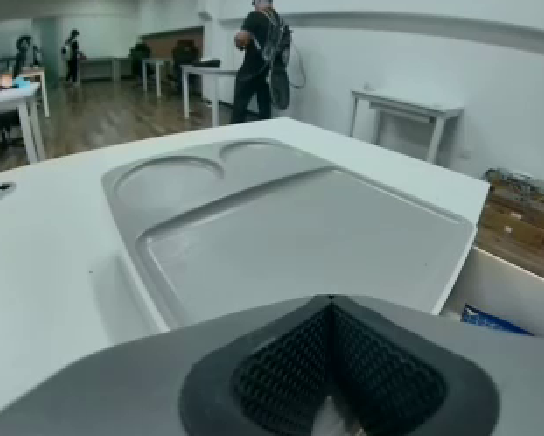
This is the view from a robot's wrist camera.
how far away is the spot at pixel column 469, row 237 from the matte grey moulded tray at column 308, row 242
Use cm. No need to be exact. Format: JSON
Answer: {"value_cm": 11}
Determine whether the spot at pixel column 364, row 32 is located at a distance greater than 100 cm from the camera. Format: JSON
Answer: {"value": true}
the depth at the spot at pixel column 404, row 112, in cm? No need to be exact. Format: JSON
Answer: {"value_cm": 166}
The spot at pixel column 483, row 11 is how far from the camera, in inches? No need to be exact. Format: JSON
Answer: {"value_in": 46}
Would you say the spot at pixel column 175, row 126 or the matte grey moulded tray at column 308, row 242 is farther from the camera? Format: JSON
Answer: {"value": "spot at pixel column 175, row 126"}
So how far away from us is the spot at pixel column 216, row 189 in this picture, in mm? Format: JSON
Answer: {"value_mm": 203}
